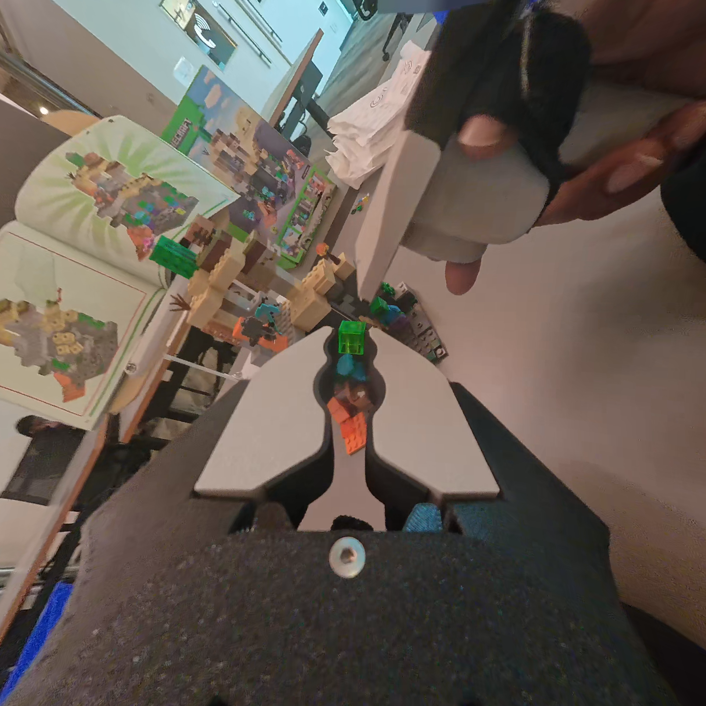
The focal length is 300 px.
The point at (391, 404) or the point at (444, 492): which one is farther away from the camera?
Answer:
The point at (391, 404)
which is deeper the point at (51, 580) or the point at (125, 379)
Answer:
The point at (51, 580)
What's the camera's distance to the point at (369, 445), in meters? No need to be exact.
Answer:
About 0.07 meters
